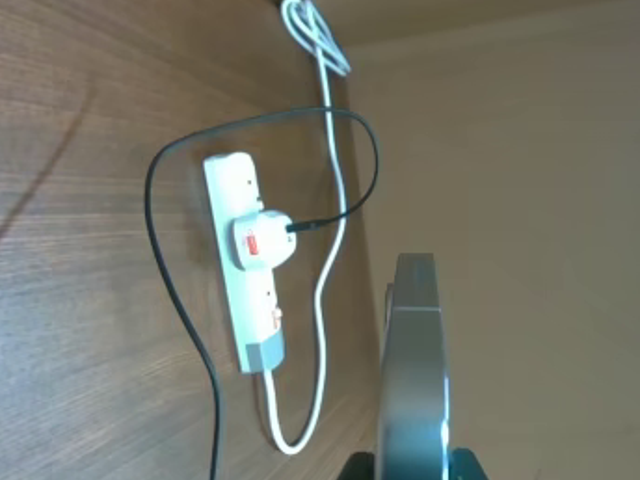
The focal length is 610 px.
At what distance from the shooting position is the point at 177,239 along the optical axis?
50.7 centimetres

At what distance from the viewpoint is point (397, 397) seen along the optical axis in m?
0.073

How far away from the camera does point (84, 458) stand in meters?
0.391

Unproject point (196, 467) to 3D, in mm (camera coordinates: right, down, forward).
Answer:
(-97, 183, 493)

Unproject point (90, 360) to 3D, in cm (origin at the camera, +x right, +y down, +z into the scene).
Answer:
(-14.4, 7.7, 40.7)

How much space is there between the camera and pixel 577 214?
2.718 ft

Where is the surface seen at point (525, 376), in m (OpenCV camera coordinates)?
(0.315, 0.210, 0.884)

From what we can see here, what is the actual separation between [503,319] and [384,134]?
335mm

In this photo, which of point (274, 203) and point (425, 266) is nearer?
point (425, 266)

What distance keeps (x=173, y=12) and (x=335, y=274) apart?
1.296 feet

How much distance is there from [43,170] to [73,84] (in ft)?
0.220

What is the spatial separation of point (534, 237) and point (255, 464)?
517 millimetres

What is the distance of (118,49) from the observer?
46.9 centimetres

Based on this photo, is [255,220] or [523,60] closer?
[255,220]

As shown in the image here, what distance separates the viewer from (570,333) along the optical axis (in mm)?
851

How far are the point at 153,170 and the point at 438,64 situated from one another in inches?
21.15

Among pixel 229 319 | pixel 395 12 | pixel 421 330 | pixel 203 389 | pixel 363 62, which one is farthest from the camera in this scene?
pixel 363 62

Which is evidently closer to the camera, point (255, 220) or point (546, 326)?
point (255, 220)

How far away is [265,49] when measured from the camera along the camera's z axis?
2.280 ft

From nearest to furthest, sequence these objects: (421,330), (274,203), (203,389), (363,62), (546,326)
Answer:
1. (421,330)
2. (203,389)
3. (274,203)
4. (546,326)
5. (363,62)

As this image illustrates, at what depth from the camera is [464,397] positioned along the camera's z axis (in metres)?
0.926

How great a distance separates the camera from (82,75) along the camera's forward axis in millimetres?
432

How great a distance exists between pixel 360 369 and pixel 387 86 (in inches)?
16.67
